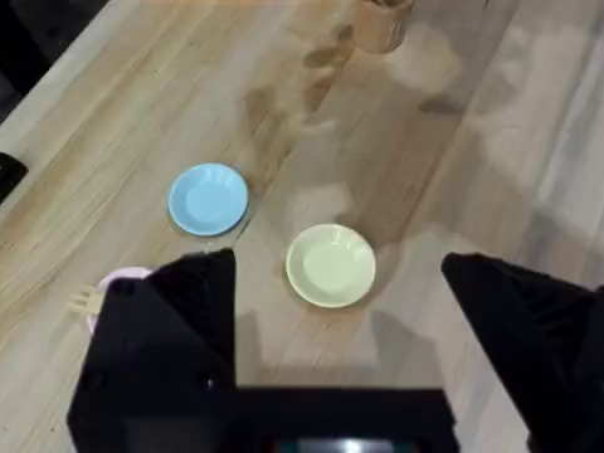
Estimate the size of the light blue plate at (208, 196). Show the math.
Physical size ≈ 7.8 cm
Opposite edges: (169, 200), (247, 200)
Apparent size = 247 − 169 = 78 px
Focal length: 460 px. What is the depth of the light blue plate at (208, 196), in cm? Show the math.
Distance from the camera = focal length × physical size / apparent size = 460 × 7.8 / 78 = 46.0 cm
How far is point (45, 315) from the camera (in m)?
0.435
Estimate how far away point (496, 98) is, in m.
0.475
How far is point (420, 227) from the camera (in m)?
0.429
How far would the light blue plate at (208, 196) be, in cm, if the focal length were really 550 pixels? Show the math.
Distance from the camera = focal length × physical size / apparent size = 550 × 7.8 / 78 = 55.0 cm
